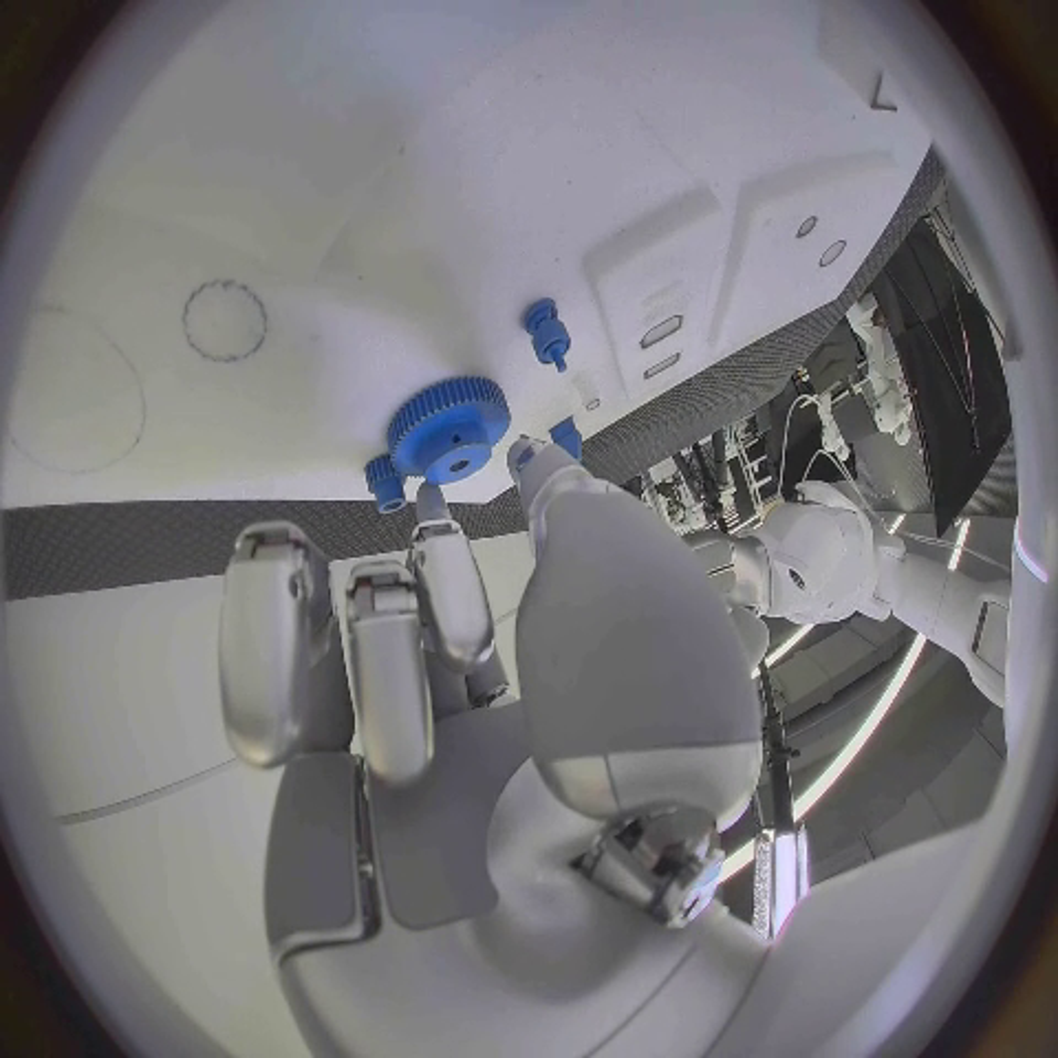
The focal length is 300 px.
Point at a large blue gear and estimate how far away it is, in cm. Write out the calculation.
Pixel: (446, 430)
Opposite edges: (391, 450), (508, 411)
Size in pixels = sqrt((508 - 391)^2 + (450 - 411)^2) = 123 px
Real size ≈ 5.5 cm
Depth = focal length * real size / size in pixels = 300 * 5.5 / 123 = 13.4 cm
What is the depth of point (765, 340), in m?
0.195
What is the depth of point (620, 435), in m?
0.297
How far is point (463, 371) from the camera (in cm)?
11.6
